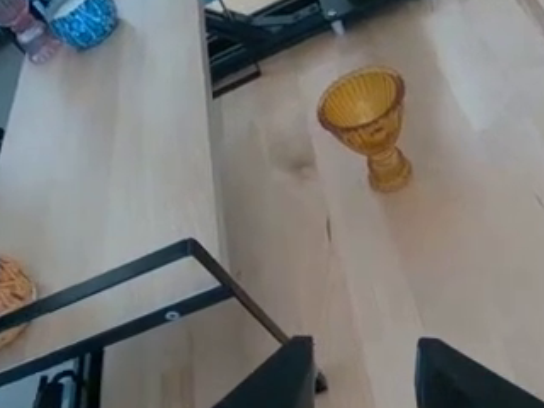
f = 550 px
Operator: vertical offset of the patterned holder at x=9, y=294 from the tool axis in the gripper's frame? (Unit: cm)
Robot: down by 7.0
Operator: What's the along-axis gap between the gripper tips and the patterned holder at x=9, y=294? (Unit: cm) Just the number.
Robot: 19.4
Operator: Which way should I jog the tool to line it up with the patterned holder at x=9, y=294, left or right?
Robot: left
